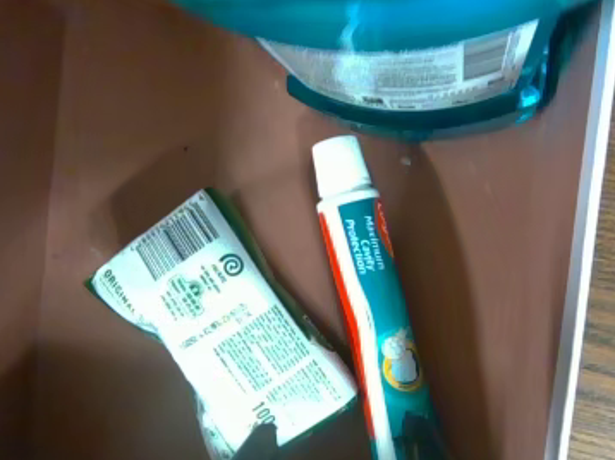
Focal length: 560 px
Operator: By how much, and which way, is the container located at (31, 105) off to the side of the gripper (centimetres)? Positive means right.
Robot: -11
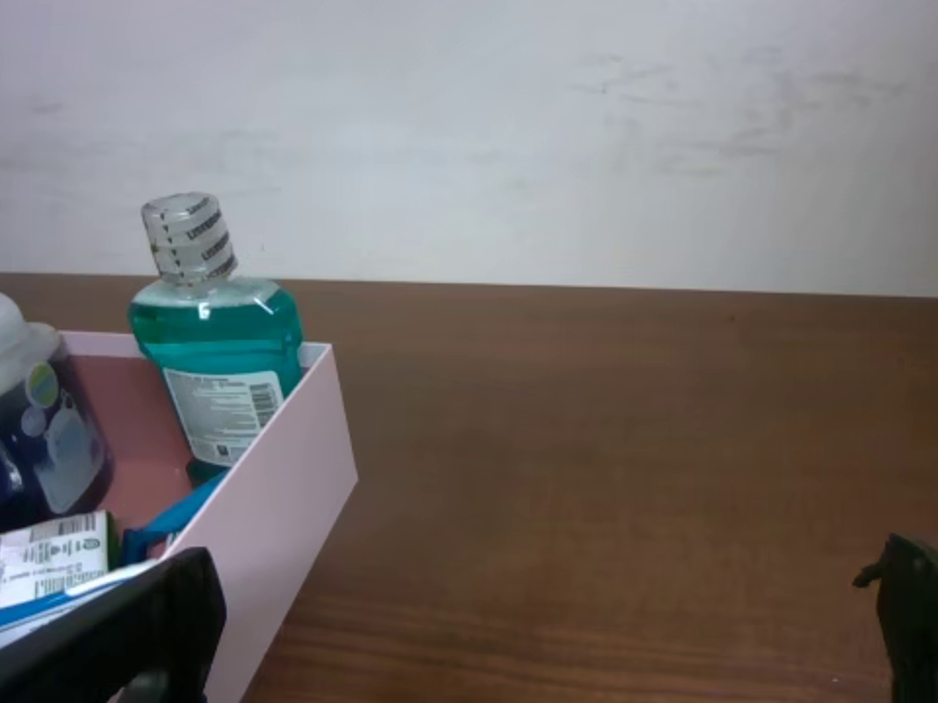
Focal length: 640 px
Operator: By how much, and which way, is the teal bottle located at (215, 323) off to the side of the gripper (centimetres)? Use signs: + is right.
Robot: -14
